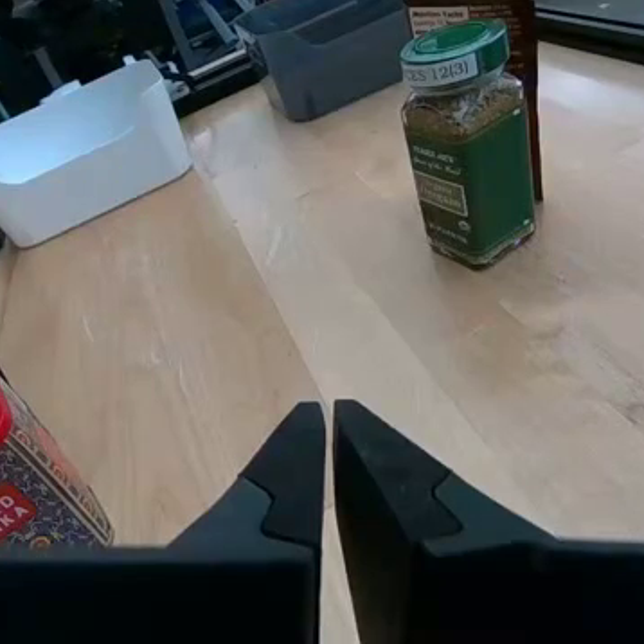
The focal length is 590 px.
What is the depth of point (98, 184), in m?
0.503
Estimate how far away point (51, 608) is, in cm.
3.6
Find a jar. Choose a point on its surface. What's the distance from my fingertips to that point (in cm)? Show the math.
Where the fingertips would meet: at (324, 424), depth ≈ 10.9 cm
Jar: at (465, 110), depth ≈ 23.2 cm
Ahead = object depth − fingertip depth = 23.2 − 10.9 = 12.3 cm
Right of the fingertips ≈ 6.8 cm
Down from the fingertips ≈ -10.4 cm
Total distance = √(ahead² + right² + down²) = √(12.3² + 6.8² + (-10.4)²) = 17.5 cm
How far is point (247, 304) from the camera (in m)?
0.341
